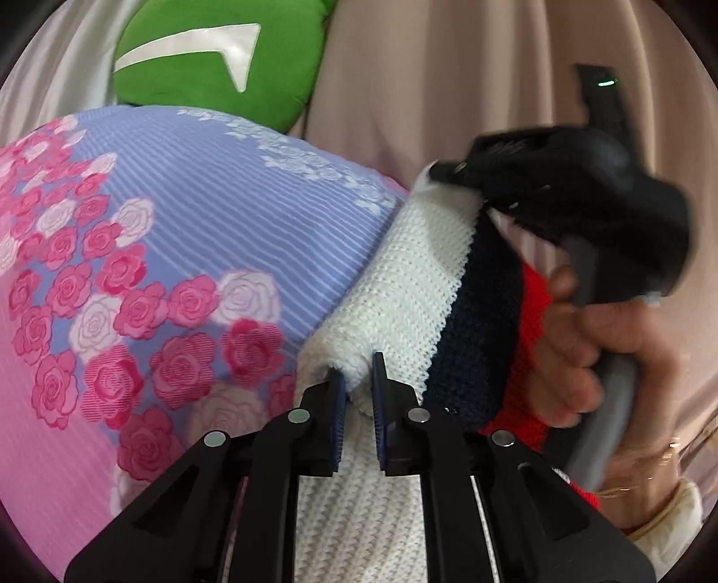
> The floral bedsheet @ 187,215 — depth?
Approximately 0.144 metres
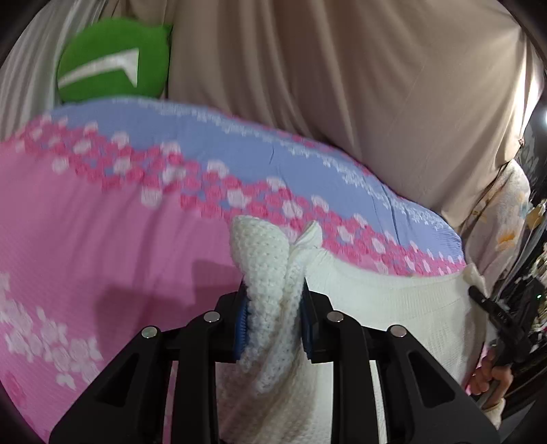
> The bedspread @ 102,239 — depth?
Approximately 0.166 metres
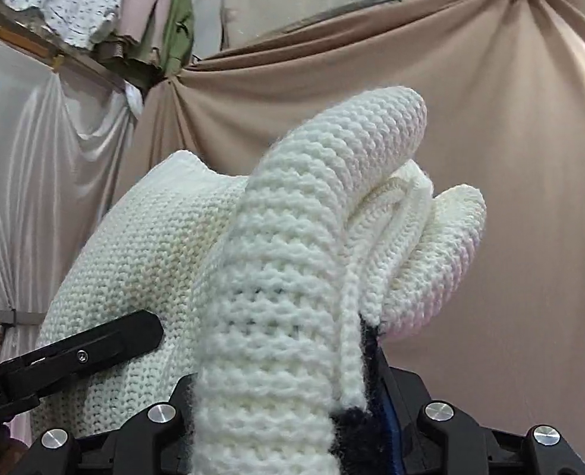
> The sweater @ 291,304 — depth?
Approximately 0.078 metres
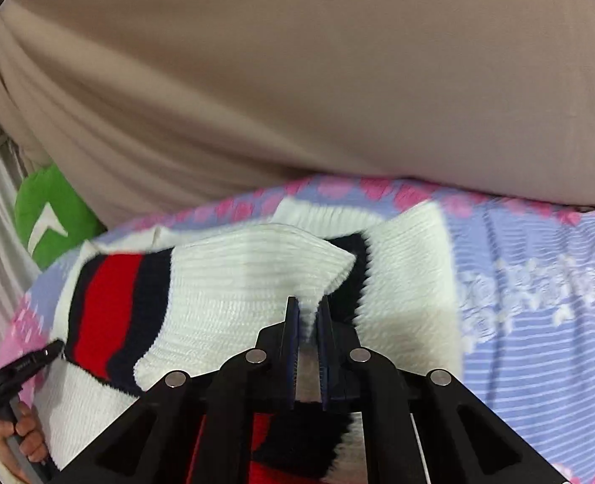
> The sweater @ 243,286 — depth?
Approximately 0.142 metres
